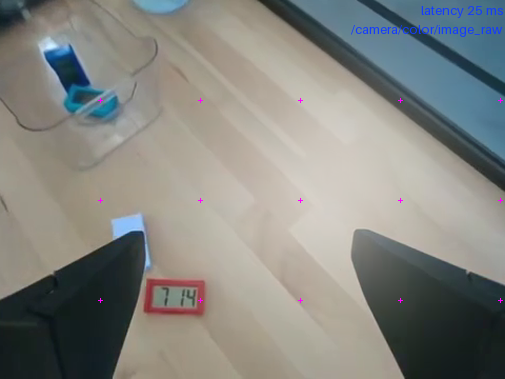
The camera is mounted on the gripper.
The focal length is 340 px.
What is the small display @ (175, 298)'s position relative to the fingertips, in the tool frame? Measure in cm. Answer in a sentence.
6 cm to the left, 18 cm down and 20 cm forward to get there.
